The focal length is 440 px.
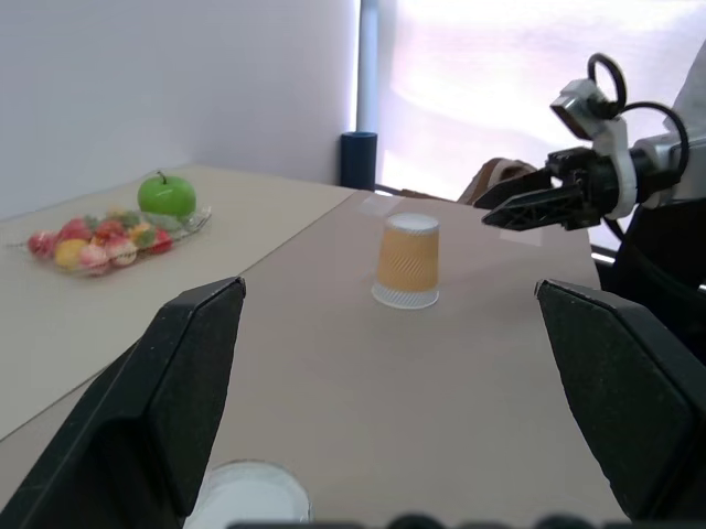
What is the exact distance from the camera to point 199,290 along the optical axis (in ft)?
0.288

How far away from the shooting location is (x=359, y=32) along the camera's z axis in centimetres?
146.2

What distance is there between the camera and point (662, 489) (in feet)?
0.204

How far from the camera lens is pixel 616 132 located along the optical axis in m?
0.363

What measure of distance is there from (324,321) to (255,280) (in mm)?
115

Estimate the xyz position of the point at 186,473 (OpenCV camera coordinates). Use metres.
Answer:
(-0.026, 0.033, 0.069)

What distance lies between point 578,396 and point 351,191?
0.740 meters

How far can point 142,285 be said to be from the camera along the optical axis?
0.470 metres

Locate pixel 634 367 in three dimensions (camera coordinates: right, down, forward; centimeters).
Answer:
(4.4, 1.6, 6.8)

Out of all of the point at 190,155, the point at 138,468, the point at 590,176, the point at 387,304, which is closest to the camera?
the point at 138,468

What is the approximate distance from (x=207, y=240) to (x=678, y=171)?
0.523 m

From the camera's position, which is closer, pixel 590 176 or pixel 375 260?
pixel 590 176

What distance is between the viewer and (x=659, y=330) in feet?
0.228

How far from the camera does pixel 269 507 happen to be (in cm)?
16.5

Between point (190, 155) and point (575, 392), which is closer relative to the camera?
point (575, 392)

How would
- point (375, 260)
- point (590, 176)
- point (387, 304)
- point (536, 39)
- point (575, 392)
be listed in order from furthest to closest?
point (536, 39)
point (375, 260)
point (387, 304)
point (590, 176)
point (575, 392)

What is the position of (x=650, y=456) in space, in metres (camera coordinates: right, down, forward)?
(0.044, 0.028, 0.064)

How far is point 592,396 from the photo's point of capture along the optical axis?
0.260 feet

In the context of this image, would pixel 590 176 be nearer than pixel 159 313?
No

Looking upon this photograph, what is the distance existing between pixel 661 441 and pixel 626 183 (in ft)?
1.201

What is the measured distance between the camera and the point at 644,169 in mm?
369

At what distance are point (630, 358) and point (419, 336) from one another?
337mm
